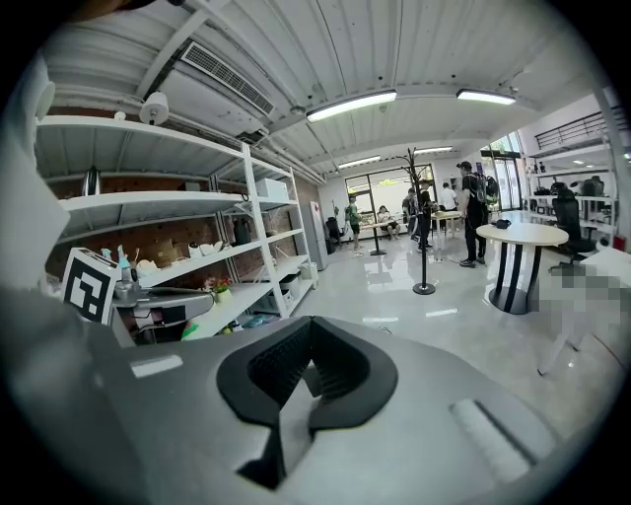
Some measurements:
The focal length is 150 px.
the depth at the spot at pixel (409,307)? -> The depth is 139.9 cm.
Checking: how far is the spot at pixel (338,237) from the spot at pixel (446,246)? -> ~335.3 cm
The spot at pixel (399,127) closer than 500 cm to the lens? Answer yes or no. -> yes
